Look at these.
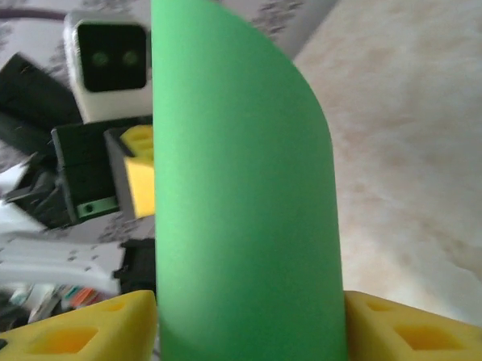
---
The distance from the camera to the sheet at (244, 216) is 75 mm.
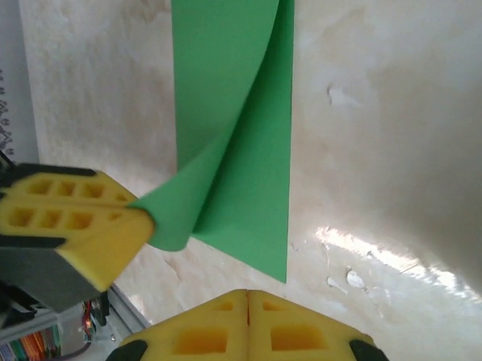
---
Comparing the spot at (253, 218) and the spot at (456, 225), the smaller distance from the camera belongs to the spot at (456, 225).
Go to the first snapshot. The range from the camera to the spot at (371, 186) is 383 mm.
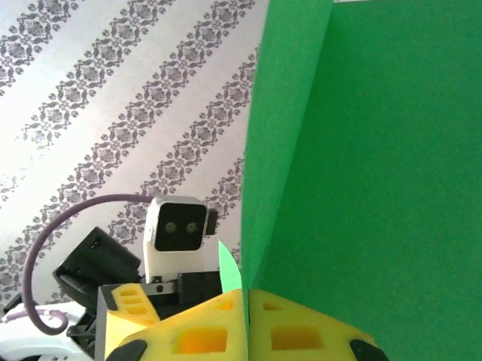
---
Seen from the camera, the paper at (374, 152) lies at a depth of 174 mm.
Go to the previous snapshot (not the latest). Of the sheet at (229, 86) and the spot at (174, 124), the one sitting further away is the spot at (174, 124).
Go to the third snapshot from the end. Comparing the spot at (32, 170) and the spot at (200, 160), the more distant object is the spot at (32, 170).
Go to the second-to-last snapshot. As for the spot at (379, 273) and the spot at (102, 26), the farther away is the spot at (102, 26).
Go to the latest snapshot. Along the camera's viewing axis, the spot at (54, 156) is 709 mm out.
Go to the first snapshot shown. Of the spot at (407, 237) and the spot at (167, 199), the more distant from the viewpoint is the spot at (407, 237).
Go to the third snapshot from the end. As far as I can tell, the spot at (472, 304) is 254 mm from the camera.
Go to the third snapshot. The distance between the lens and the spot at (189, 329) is 70 mm.
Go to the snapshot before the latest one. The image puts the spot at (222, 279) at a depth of 199 mm.
